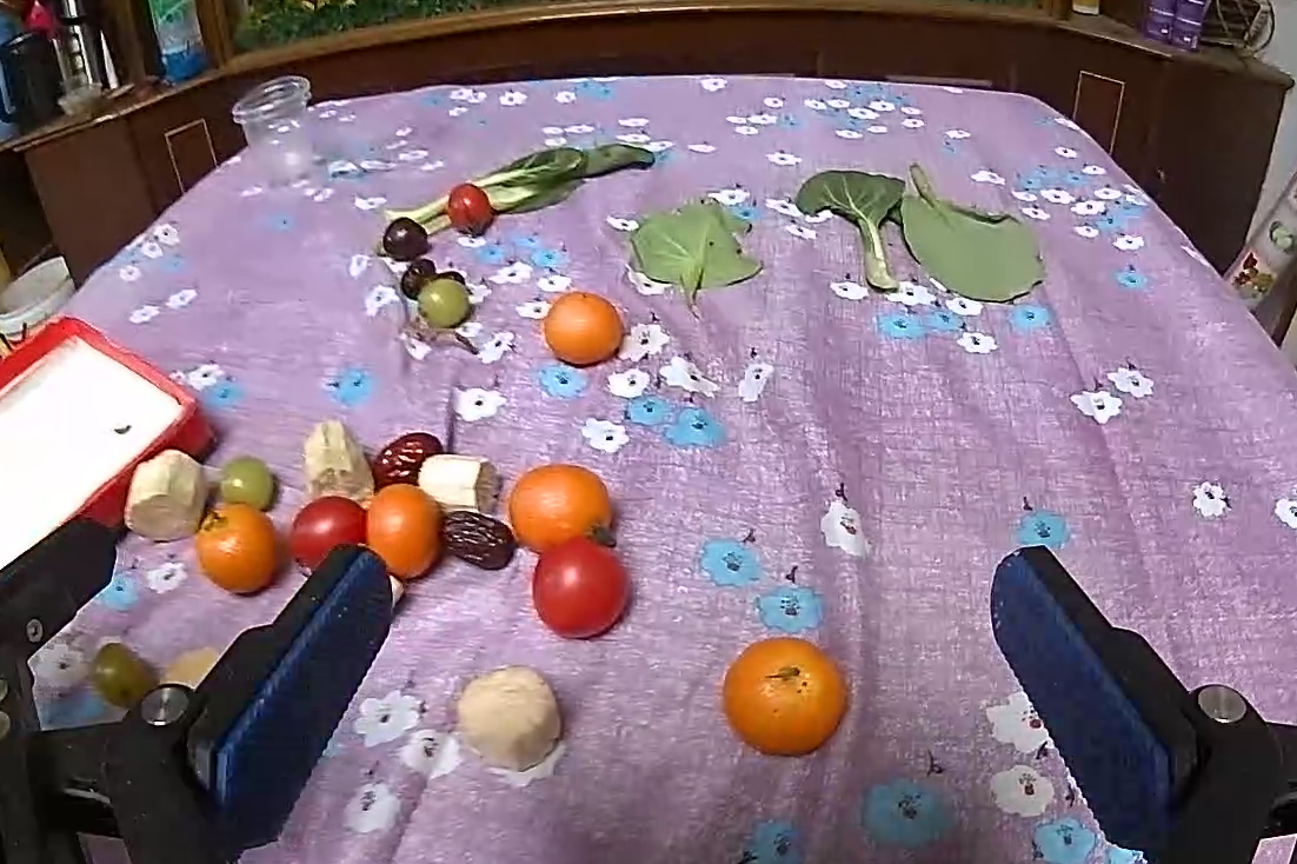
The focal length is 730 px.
Query: Pushing the orange @ (783, 692) away from the red tomato @ (580, 586): right or left, camera view?
Result: Right.
Query: An arm moving in from the image's left side grabs the first object it reaches horizontally. Which is it, the red tomato @ (580, 586) or the orange @ (783, 692)?
Result: The red tomato.
